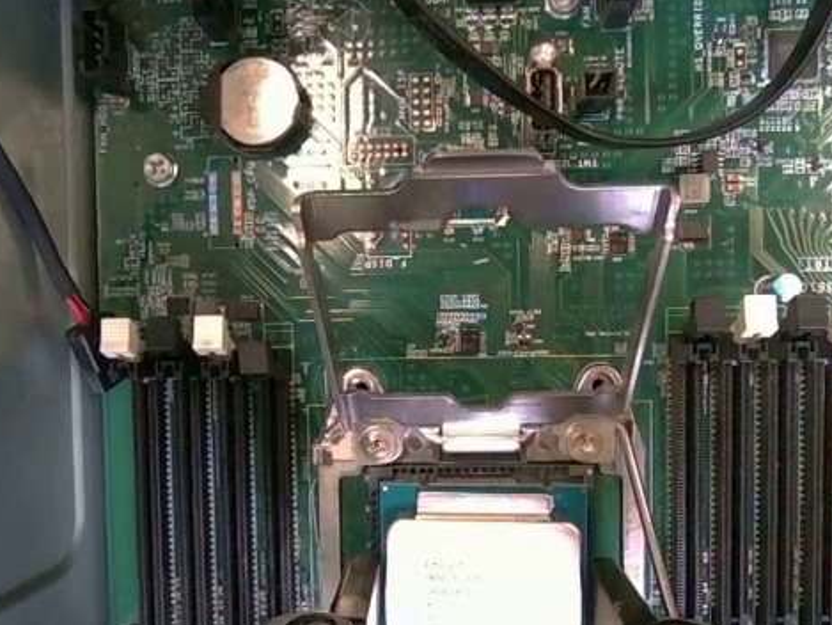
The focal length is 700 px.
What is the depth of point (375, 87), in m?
0.162
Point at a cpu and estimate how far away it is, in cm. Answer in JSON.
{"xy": [483, 618], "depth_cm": 15.2}
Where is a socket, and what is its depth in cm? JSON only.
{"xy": [353, 485], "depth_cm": 16.4}
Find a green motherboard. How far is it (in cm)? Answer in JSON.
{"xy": [394, 274], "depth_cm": 16.4}
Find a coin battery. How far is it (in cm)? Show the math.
Location: (258, 103)
Edge pixels: (219, 67), (301, 149)
Size in the image = √((301 − 219)² + (149 − 67)²) = 116 px
True size ≈ 2.5 cm
Depth = focal length × true size / size in the image = 700 × 2.5 / 116 = 15.1 cm
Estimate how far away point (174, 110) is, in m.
0.165
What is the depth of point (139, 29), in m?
0.164
